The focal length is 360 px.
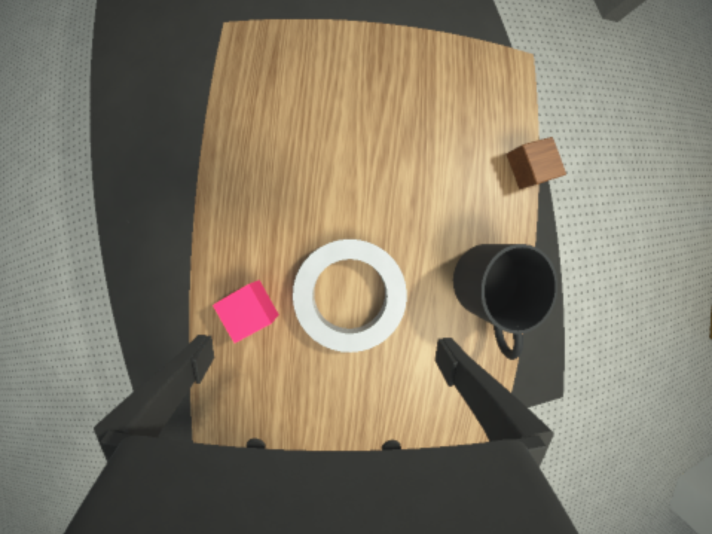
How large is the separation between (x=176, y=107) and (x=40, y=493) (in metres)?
2.148

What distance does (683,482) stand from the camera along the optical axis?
45.96 inches

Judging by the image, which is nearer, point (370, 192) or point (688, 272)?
point (370, 192)

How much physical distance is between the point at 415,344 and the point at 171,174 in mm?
339

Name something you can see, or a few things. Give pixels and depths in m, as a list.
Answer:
- mug [507,289]: 0.385 m
- block [246,311]: 0.338 m

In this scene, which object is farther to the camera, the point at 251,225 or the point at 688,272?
the point at 688,272

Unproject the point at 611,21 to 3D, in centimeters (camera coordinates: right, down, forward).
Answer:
(115.3, -110.1, 106.8)

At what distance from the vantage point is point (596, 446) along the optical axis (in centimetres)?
117.0

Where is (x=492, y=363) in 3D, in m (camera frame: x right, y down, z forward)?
(0.162, 0.111, 0.394)

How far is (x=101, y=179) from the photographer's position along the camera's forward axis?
36.8 cm

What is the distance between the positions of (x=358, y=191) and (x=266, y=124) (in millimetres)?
127

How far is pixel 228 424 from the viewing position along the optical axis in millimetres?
389

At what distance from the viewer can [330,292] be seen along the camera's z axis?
38.4cm

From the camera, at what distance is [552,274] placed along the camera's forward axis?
0.305m

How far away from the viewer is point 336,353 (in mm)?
388

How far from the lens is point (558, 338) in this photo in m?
0.396

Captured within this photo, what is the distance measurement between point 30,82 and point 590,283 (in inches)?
97.38
